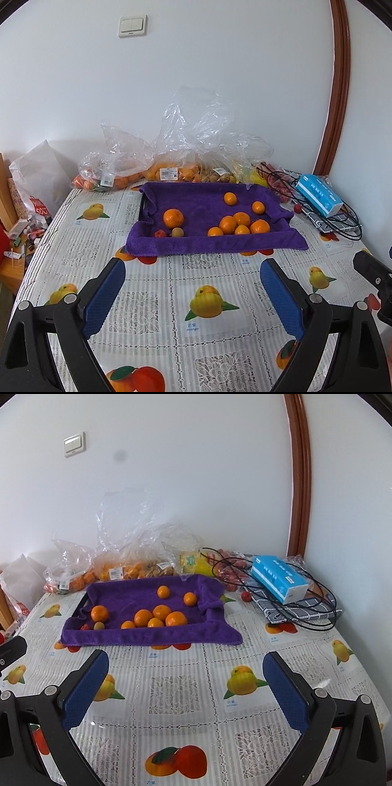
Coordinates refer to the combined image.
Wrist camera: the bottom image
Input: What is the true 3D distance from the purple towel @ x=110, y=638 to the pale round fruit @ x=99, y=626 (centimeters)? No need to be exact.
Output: 5
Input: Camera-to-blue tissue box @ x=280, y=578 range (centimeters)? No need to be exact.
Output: 43
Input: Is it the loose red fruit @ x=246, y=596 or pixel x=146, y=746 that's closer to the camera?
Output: pixel x=146, y=746
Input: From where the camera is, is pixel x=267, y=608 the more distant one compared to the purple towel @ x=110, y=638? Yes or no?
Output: yes
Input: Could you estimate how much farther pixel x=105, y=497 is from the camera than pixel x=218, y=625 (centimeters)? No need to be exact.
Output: 6
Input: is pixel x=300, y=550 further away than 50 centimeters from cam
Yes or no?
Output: yes
